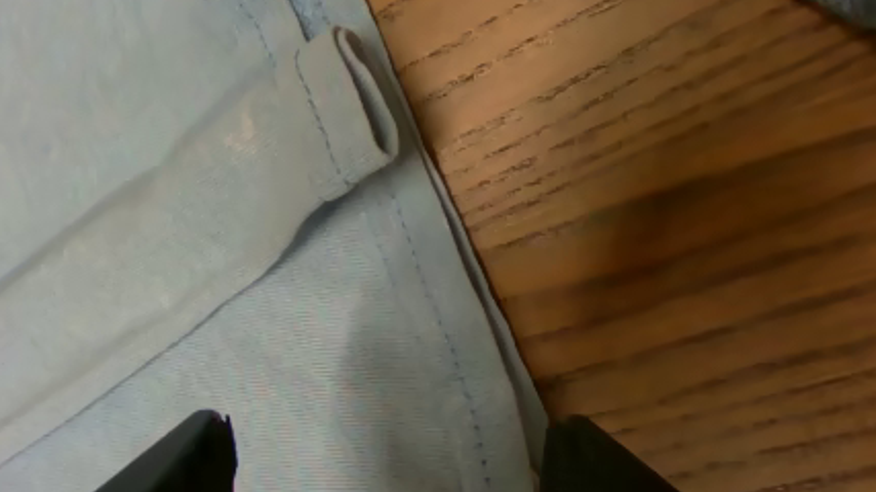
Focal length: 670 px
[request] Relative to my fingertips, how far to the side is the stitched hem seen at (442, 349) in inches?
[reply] 0.5 inches to the right
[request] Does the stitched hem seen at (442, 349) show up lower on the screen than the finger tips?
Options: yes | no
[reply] no
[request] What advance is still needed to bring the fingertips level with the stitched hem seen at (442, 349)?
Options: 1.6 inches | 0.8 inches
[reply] 1.6 inches
